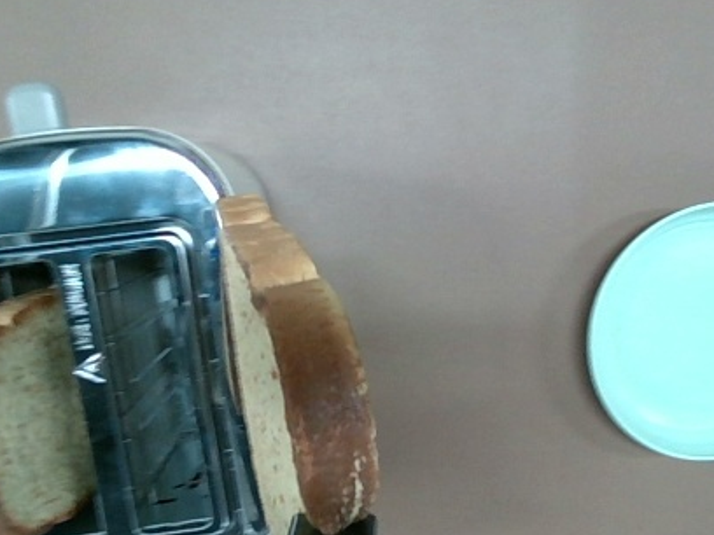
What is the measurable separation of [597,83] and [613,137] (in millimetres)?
41

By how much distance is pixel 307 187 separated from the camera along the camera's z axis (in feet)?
1.615

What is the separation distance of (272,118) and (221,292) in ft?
0.687

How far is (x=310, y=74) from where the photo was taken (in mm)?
483

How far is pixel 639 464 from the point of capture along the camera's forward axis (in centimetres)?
53.0

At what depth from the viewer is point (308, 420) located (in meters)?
0.141

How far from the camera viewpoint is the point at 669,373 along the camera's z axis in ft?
1.690

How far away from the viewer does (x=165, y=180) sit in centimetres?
30.7

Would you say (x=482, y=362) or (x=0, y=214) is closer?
(x=0, y=214)

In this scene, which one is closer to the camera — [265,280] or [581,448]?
[265,280]

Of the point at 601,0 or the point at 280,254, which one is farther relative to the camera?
the point at 601,0

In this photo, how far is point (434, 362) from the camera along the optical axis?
512 mm

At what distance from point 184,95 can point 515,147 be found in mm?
238

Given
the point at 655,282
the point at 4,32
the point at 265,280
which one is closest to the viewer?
the point at 265,280

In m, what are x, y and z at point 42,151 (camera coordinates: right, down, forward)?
(-0.139, -0.051, 0.304)

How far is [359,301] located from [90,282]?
22.9cm

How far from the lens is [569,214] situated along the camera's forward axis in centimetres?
50.3

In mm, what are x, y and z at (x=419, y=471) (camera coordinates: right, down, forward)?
(49, 159, 523)

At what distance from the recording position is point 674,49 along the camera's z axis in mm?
491

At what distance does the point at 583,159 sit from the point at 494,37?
11.0cm

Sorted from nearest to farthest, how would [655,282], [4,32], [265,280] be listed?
[265,280] < [4,32] < [655,282]

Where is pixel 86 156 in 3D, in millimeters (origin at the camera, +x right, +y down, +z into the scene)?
(-119, -49, 304)

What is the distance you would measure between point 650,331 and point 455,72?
244 millimetres
